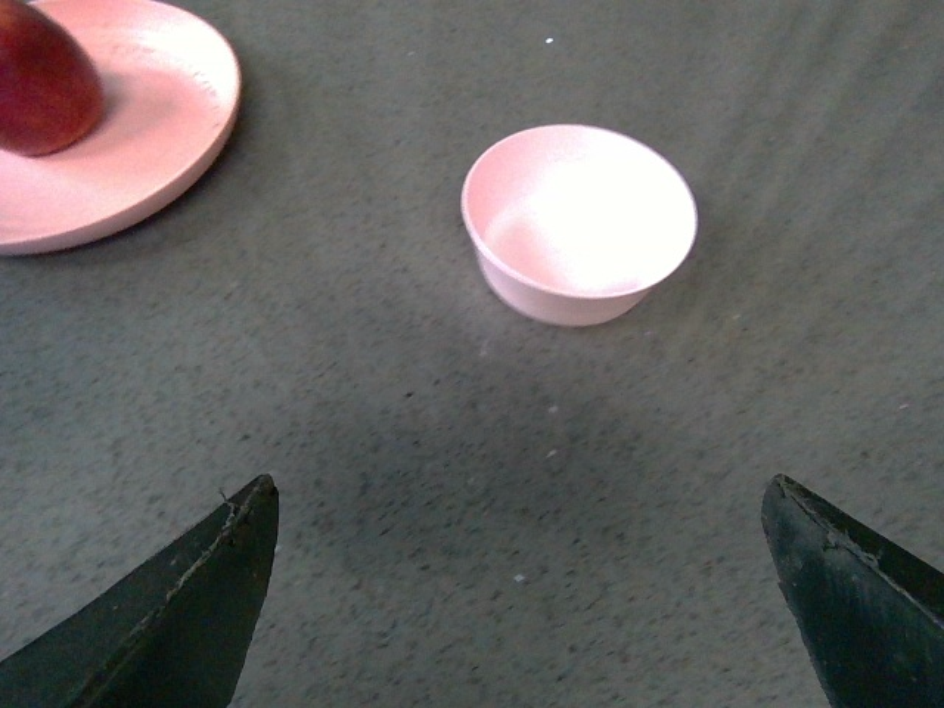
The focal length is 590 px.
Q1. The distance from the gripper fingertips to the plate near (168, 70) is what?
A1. Distance from the fingertips to the plate near (168, 70): 0.444 m.

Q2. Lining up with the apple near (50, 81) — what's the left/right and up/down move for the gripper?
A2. The alignment correction needed for the apple near (50, 81) in the gripper's frame is 0.253 m left and 0.041 m up.

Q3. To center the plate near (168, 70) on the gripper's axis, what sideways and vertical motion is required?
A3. Aligning the claw with the plate near (168, 70) in the tool frame takes 0.223 m left and 0.042 m up.

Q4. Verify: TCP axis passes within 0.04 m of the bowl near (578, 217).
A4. no

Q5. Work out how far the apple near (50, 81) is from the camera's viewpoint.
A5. The estimated depth of the apple near (50, 81) from the camera is 0.336 m.

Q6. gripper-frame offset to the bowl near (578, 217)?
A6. Using the gripper's own axes, the move from the fingertips to the bowl near (578, 217) is 0.055 m right, 0.033 m down and 0.275 m forward.

